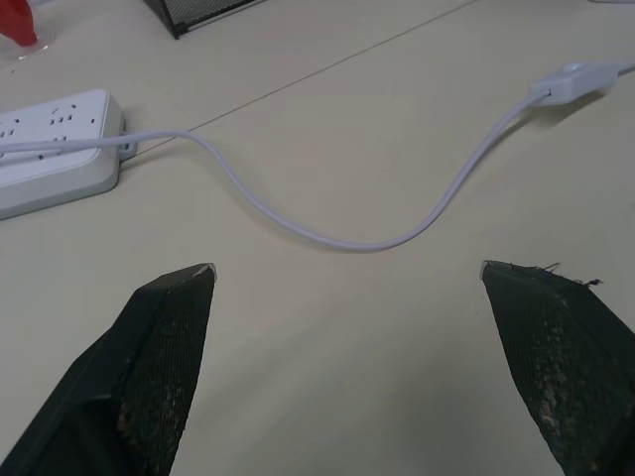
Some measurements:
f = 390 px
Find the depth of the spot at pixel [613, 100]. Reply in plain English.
The camera sees the spot at pixel [613, 100] at a depth of 24.1 cm.
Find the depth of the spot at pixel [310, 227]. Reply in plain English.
The camera sees the spot at pixel [310, 227] at a depth of 21.6 cm.
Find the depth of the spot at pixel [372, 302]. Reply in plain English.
The camera sees the spot at pixel [372, 302] at a depth of 17.8 cm.
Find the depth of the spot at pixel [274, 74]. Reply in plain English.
The camera sees the spot at pixel [274, 74] at a depth of 32.2 cm.
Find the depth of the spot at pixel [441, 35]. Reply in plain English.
The camera sees the spot at pixel [441, 35] at a depth of 31.8 cm.
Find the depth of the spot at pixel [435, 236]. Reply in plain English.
The camera sees the spot at pixel [435, 236] at a depth of 20.1 cm.
